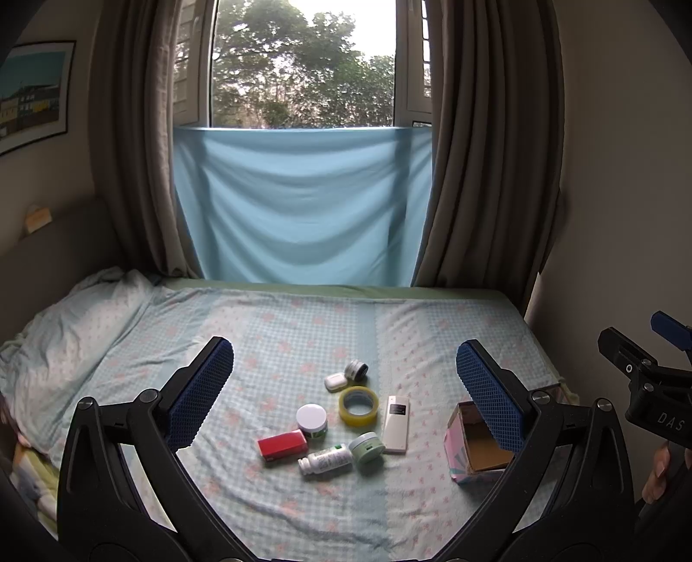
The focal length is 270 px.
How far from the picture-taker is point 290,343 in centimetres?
78.5

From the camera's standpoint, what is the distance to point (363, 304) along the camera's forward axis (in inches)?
37.50

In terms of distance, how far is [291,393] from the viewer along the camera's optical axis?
2.054 feet

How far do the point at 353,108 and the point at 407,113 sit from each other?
0.745 ft

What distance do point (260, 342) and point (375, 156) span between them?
33.14 inches

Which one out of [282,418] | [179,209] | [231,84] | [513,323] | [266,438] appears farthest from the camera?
[179,209]

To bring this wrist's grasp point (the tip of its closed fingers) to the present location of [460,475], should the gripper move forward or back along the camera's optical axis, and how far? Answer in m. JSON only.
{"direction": "forward", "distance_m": 0.252}

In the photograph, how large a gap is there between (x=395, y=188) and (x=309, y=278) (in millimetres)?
598

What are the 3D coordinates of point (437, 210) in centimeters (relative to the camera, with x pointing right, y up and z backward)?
(33.8, 19.9, -94.6)

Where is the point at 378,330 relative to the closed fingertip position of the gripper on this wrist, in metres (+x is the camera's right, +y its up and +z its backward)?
(0.101, -0.183, -0.713)

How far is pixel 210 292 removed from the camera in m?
0.979

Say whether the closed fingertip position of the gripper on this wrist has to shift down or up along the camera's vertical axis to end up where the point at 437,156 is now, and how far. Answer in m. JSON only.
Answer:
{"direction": "up", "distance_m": 0.422}

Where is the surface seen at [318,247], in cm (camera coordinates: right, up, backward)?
(-13.1, 7.5, -124.1)

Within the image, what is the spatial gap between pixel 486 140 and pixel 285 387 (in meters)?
1.052

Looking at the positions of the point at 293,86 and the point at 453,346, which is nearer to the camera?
the point at 453,346

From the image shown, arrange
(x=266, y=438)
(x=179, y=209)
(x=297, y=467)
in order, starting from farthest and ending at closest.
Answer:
(x=179, y=209) → (x=266, y=438) → (x=297, y=467)

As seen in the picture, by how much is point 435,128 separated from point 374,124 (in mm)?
276

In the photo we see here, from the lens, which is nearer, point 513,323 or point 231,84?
point 513,323

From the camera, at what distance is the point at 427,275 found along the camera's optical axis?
1.090 metres

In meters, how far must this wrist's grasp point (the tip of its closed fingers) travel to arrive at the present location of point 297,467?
0.522

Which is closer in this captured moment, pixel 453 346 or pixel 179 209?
pixel 453 346

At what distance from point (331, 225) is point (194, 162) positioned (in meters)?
0.742

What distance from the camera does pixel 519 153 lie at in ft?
2.695

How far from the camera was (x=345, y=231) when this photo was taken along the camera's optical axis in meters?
1.204

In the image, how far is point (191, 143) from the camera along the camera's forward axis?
3.316ft

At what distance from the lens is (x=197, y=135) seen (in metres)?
0.997

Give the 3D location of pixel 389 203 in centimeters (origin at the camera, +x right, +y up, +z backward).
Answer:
(18.4, 26.5, -114.0)
